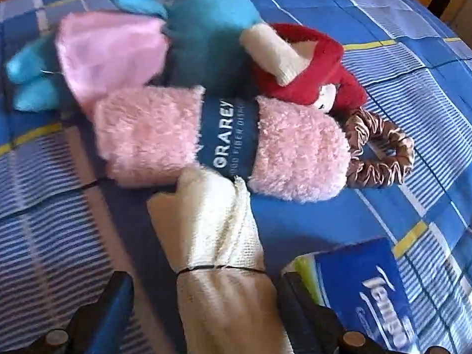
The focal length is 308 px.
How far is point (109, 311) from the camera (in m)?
0.092
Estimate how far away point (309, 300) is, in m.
0.097
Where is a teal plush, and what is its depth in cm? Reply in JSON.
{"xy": [207, 22], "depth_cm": 13.8}
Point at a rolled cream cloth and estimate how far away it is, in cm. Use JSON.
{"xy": [225, 277], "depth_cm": 11.3}
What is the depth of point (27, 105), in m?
0.154
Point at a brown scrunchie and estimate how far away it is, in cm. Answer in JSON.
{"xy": [382, 157], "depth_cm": 16.9}
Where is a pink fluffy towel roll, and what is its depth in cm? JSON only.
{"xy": [222, 142], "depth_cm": 13.3}
